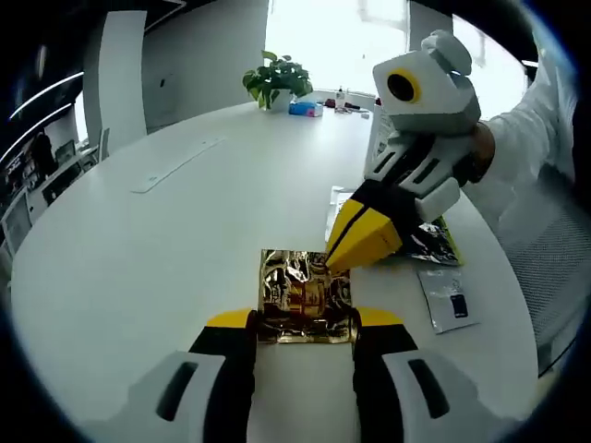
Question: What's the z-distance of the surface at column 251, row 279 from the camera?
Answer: 0.145m.

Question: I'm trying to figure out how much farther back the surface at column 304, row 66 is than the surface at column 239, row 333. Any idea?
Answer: 1.751m.

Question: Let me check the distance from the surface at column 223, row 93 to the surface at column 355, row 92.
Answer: 1.716m.

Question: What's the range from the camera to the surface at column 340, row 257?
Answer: 0.112m.

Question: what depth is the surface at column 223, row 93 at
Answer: 2.076m.

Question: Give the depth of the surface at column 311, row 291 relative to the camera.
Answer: 0.129m.

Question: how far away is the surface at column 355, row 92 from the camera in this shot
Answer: 1.934m.

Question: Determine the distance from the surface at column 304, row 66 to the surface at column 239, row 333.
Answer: 2.604m.

